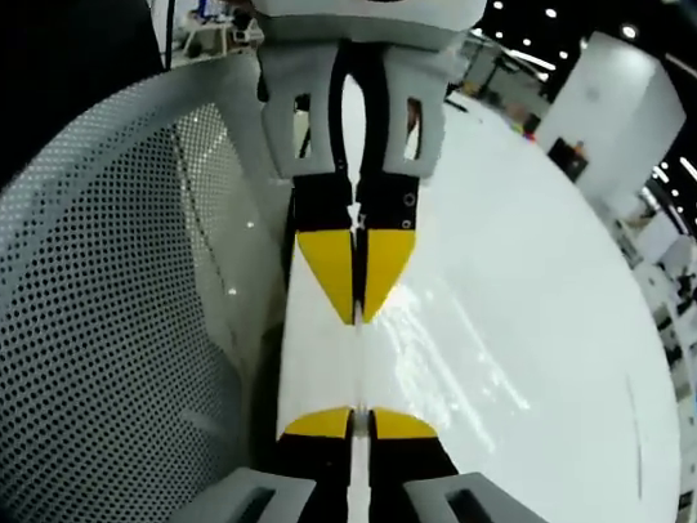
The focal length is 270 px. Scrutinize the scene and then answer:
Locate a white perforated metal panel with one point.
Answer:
[99,332]

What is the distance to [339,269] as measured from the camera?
126 mm

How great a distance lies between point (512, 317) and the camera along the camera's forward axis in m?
0.274

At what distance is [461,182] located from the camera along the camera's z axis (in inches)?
18.80

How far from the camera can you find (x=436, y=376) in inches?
8.01

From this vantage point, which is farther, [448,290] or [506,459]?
[448,290]

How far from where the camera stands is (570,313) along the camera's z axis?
1.049 ft

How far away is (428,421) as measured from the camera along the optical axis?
176 mm

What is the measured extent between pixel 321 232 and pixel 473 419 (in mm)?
195

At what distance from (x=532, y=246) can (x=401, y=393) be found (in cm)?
38.8

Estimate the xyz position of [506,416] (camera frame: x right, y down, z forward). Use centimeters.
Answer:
(14.4, 14.1, 18.9)

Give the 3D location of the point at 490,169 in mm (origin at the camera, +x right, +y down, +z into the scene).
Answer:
(364, -243, 610)

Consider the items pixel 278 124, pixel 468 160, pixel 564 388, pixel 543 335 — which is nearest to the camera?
pixel 278 124

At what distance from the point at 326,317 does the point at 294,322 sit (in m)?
0.027

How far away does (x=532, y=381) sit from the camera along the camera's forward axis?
0.221 m

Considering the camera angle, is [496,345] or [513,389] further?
[496,345]

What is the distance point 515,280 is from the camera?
12.76 inches

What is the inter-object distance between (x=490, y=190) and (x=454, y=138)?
275mm
